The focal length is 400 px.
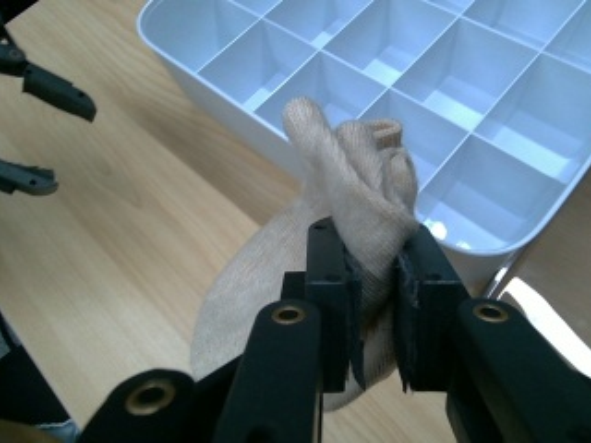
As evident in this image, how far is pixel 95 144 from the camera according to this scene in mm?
372

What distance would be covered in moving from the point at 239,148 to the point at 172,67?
7.8 centimetres

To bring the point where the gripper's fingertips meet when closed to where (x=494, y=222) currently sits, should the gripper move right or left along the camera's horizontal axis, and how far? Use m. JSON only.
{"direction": "right", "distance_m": 0.114}

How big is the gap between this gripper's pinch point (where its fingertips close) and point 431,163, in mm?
197

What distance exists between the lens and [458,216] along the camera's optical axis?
0.266 metres

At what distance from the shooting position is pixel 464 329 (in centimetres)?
6.3

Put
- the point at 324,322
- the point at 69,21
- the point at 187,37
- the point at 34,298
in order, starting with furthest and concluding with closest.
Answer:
the point at 69,21 → the point at 187,37 → the point at 34,298 → the point at 324,322

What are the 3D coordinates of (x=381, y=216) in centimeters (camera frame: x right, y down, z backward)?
(1.8, -0.1, -8.3)

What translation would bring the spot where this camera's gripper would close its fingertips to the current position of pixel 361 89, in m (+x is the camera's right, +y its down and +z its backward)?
(0.028, -0.100, -0.170)

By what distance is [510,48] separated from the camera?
0.258 m

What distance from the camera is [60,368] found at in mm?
290

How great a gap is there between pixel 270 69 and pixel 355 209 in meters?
0.293

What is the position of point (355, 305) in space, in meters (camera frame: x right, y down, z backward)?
(0.012, 0.017, -0.078)

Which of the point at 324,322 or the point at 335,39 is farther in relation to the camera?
the point at 335,39

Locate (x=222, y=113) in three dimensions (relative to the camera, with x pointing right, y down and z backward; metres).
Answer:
(-0.053, -0.079, -0.300)

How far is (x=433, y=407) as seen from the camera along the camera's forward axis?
227mm

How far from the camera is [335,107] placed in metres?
0.326

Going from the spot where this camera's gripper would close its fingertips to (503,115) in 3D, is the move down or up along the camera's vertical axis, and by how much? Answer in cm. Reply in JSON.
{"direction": "up", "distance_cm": 8.0}

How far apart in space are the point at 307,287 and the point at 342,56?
0.927 feet

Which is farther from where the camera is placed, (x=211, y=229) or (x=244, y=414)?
(x=211, y=229)

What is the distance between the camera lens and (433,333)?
7.1 centimetres

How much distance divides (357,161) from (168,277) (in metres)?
0.242

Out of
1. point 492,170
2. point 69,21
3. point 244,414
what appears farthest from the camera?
point 69,21

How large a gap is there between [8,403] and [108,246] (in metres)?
0.191

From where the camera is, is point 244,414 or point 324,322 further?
point 324,322

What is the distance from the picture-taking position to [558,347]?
22.3 cm

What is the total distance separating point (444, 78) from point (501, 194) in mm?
118
